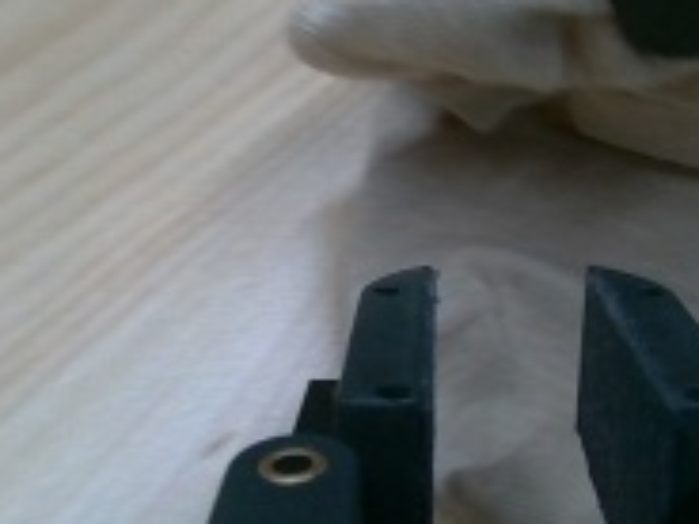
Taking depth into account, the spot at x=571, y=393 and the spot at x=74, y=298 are 9.0 centimeters apart.
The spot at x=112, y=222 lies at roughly 16.4 centimeters from the camera.
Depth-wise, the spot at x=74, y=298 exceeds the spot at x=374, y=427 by 8.1 centimeters.
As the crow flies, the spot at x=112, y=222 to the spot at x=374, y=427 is 10.4 centimeters.
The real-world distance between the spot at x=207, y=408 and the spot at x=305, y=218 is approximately 4.3 centimeters.
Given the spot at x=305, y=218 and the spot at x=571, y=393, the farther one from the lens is the spot at x=305, y=218.
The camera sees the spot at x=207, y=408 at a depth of 14.1 centimeters.
